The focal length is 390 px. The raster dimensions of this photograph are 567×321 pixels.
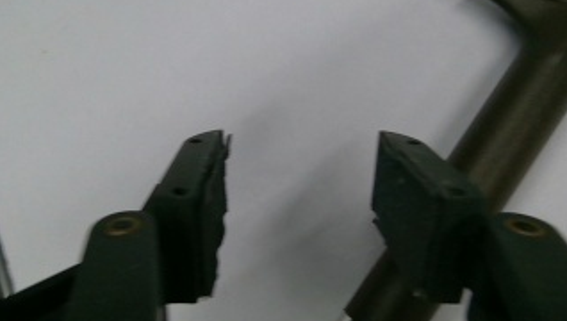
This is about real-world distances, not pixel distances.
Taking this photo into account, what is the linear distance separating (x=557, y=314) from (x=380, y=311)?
5.4 centimetres

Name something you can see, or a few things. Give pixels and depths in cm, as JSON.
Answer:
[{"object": "comb", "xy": [521, 116], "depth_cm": 10.5}]

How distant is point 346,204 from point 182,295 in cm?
6.2

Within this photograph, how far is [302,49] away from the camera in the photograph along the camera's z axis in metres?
0.137

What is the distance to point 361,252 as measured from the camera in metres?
0.118

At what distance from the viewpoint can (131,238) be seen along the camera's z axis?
66mm

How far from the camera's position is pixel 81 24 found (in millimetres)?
163

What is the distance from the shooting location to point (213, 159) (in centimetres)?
8.8

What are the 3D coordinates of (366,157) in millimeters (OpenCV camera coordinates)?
(26, -1, 123)

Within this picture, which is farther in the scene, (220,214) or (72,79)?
(72,79)

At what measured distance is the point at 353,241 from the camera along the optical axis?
0.119 metres

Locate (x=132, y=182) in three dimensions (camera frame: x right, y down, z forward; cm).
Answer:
(-5.5, 0.8, 14.1)

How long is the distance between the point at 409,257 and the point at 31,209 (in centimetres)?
14.2

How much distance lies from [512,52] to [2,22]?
0.689 feet

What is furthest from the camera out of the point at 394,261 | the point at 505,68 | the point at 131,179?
the point at 131,179

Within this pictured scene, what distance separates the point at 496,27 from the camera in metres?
0.123

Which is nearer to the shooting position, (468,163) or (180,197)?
(180,197)

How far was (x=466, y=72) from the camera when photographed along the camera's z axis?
122 mm
